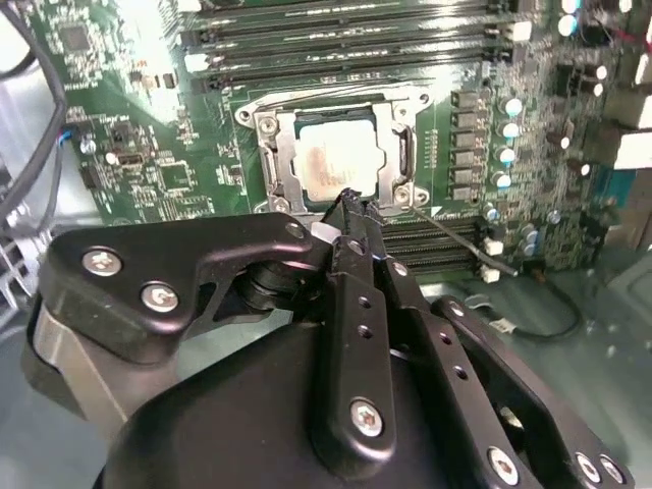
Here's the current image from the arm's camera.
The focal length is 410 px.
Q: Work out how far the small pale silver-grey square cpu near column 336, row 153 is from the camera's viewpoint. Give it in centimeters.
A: 21.5 centimeters.
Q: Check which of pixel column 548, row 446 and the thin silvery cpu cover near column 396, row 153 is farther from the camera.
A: The thin silvery cpu cover near column 396, row 153.
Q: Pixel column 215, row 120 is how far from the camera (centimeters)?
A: 21.3 centimeters.
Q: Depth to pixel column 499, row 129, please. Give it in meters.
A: 0.216 meters.
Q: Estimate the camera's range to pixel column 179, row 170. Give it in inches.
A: 8.9 inches.
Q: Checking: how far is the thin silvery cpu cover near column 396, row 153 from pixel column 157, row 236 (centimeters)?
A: 16.0 centimeters.
